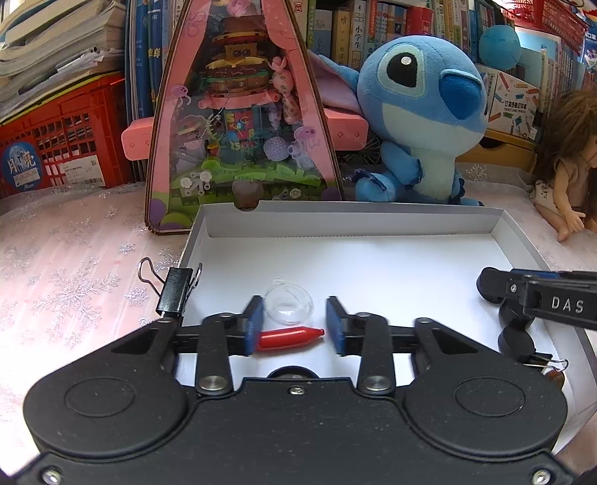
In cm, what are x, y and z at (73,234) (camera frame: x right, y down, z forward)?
(-22.3, 0.0, 21.2)

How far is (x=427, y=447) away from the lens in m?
0.038

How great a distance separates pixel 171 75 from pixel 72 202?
0.705 feet

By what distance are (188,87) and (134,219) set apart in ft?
0.455

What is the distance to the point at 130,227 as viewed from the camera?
0.228m

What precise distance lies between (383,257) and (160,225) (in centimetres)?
19.3

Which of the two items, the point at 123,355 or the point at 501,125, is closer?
the point at 123,355

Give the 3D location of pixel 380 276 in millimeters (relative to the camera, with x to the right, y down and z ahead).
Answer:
(64, 31, 204)

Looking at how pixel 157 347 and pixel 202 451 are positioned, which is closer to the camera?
pixel 202 451

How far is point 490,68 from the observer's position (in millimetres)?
278

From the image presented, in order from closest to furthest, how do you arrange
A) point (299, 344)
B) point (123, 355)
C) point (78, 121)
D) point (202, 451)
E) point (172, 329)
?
point (202, 451) → point (123, 355) → point (172, 329) → point (299, 344) → point (78, 121)

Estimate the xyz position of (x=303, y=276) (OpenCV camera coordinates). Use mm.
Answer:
(4, 30, 201)

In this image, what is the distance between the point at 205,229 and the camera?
0.215 meters

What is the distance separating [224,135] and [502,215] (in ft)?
0.921

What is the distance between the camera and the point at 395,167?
9.22 inches

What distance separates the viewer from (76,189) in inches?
10.23

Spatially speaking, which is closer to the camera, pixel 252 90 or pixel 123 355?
pixel 123 355

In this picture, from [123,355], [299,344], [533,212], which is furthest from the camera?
[533,212]

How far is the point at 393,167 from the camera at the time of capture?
23.6cm

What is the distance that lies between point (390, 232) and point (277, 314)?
127 millimetres

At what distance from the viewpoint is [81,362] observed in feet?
0.177

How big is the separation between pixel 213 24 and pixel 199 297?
0.186m

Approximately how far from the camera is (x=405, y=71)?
18.8cm
